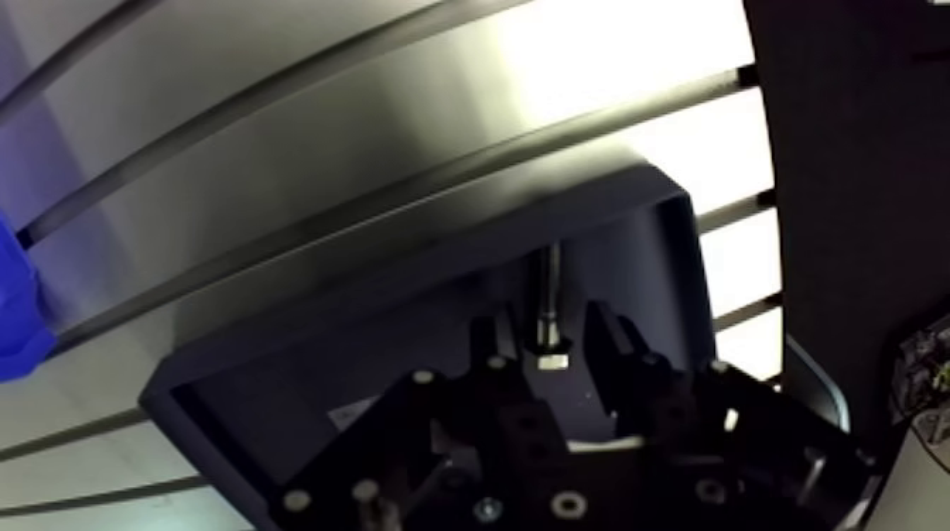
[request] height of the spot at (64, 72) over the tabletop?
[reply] ~0.0 centimeters
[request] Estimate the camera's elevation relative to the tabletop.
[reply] ~17.2 centimeters
